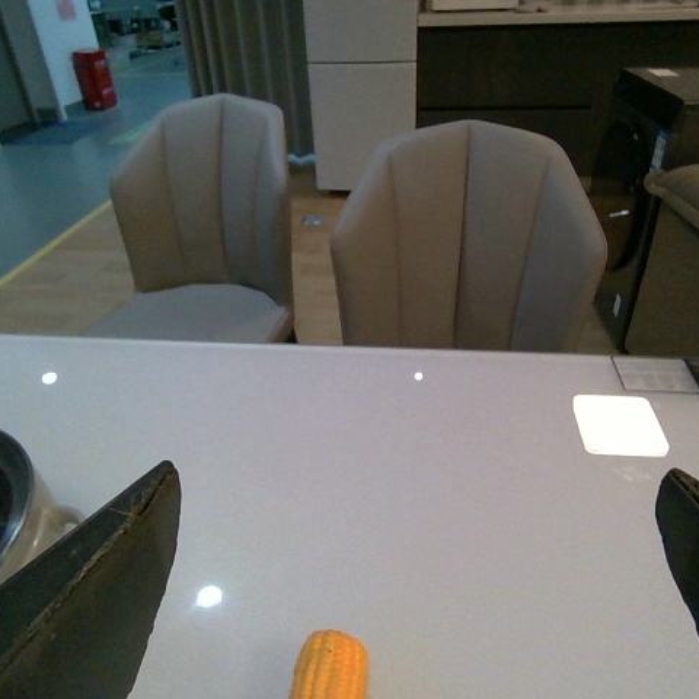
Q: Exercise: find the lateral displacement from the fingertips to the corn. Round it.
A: 3 cm left
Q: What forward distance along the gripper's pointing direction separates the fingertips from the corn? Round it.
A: 14 cm
